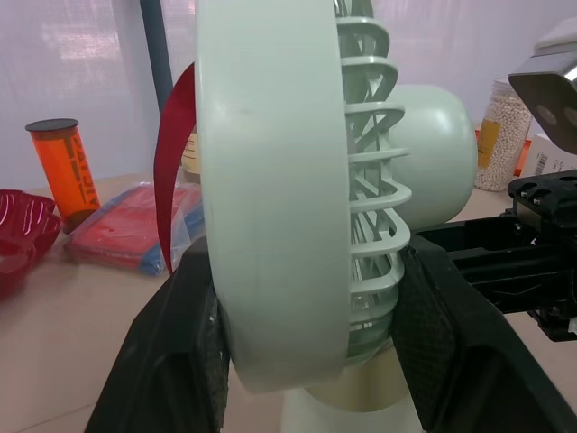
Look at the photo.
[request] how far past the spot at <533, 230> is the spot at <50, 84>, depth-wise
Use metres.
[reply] 0.486
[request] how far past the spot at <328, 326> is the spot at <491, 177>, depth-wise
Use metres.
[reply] 0.455
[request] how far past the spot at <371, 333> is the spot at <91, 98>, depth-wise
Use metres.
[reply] 0.566
